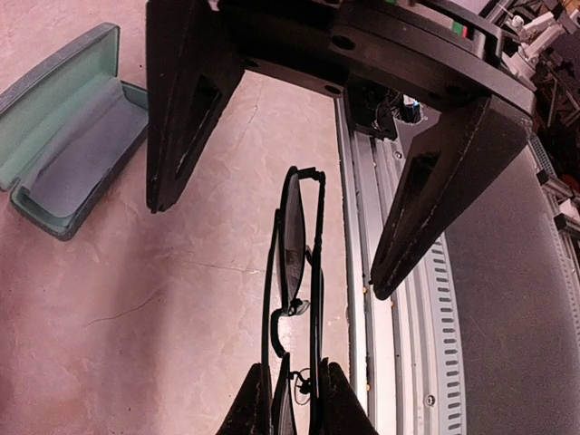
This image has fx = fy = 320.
1. Verify: the point at 481,272 has smaller depth from the camera than the point at 238,43.
No.
2. Let me check the distance from the point at 499,203 to the point at 238,43.
About 46.9 cm apart.
3. Would you say the point at 499,203 sits under 24 cm away from the camera?
No.
4. Tell me how far into the scene the point at 412,188 sits, measured from the camera.
10.5 cm or so.
5. The point at 477,320: less than 20 cm from camera?
No.
6. please estimate depth for the point at 109,352
Roughly 17.8 cm.
7. Guess how far the point at 481,276 is from the lens.
Roughly 33.3 cm.
